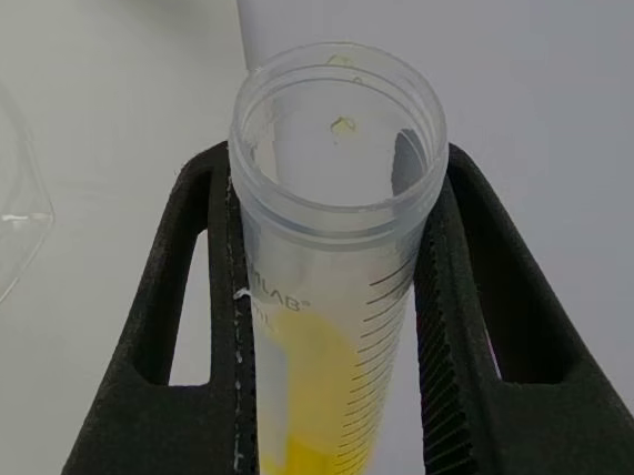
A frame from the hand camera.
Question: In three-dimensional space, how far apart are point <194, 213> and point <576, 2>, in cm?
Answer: 28.3

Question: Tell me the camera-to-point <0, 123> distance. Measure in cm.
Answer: 28.8

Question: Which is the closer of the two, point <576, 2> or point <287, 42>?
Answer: point <576, 2>

